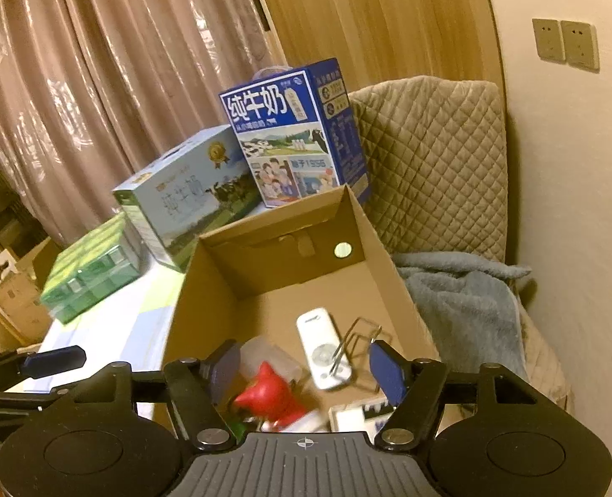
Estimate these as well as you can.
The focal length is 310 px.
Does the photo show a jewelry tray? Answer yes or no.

No

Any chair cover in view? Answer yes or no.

Yes

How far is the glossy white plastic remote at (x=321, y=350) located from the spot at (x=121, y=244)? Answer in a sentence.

A string stretched from the glossy white plastic remote at (x=321, y=350) to the spot at (x=121, y=244) would measure 20.2 inches.

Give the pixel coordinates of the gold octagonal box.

No gold octagonal box in view, so I can't say.

